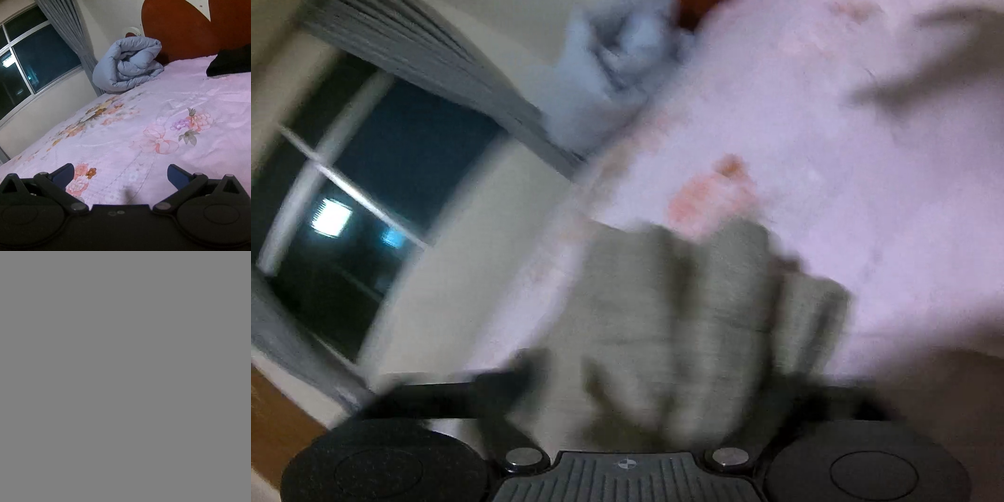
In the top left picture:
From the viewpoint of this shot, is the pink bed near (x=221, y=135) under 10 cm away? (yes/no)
No
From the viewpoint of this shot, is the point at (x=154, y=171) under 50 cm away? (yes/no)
Yes
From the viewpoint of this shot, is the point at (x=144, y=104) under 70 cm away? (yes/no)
Yes
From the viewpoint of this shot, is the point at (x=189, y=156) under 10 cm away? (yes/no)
No
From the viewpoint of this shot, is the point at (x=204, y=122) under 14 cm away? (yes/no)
No
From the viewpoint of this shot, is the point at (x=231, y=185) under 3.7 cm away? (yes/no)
No
